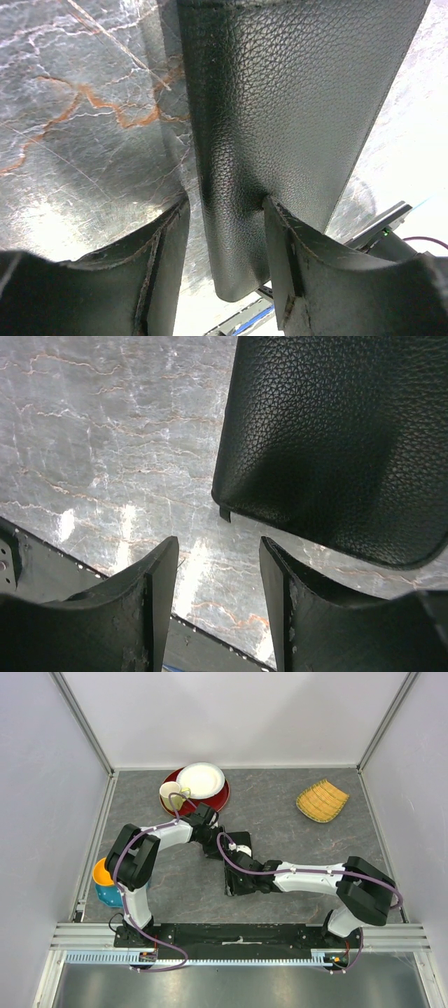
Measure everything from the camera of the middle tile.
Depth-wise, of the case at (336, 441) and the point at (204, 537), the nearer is the case at (336, 441).
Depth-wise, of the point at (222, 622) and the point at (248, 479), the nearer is the point at (248, 479).
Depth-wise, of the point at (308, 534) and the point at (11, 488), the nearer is the point at (308, 534).
